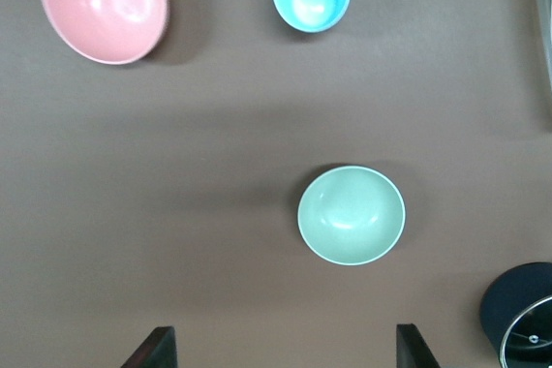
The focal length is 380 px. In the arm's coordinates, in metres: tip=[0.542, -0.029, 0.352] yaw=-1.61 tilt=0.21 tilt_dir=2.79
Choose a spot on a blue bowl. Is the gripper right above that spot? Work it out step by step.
Blue bowl: pixel (352, 208)
Going straight down, the gripper lands at: (318, 154)
Offset right in the picture ≈ 0.046 m
Offset up in the picture ≈ -0.074 m
Picture right, in the arm's axes = (cos(yaw), sin(yaw)) = (cos(-1.61), sin(-1.61)) = (-0.039, -0.999)
Picture up, in the arm's axes = (-sin(yaw), cos(yaw)) = (0.999, -0.039)
Move = offset right * picture right + offset up * picture up = 0.046 * (-0.039, -0.999) + (-0.074) * (0.999, -0.039) = (-0.076, -0.043) m
New position = tip + move = (0.542, -0.029) + (-0.076, -0.043) = (0.466, -0.072) m
Distance to move = sqrt((-0.076)^2 + (-0.043)^2) = 0.087 m
Lined up (within 0.02 m)? 0.087 >= 0.02, so no
